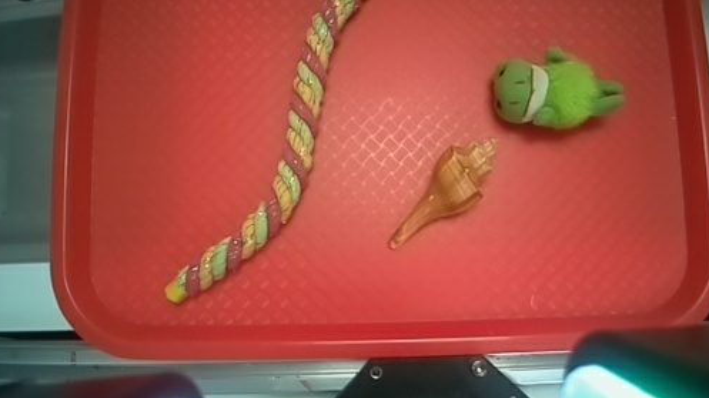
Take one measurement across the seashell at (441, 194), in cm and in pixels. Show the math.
Real size: about 2.6 cm
Edges: (428, 186), (466, 209)
Apparent size = sqrt((466 - 428)^2 + (209 - 186)^2) = 44 px
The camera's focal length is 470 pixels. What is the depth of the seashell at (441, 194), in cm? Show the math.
Distance = focal length * real size / apparent size = 470 * 2.6 / 44 = 27.8 cm
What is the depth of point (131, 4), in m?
0.298
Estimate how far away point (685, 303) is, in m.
0.285
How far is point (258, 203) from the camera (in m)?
0.290
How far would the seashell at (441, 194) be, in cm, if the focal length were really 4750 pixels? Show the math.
Distance = focal length * real size / apparent size = 4750 * 2.6 / 44 = 280.7 cm
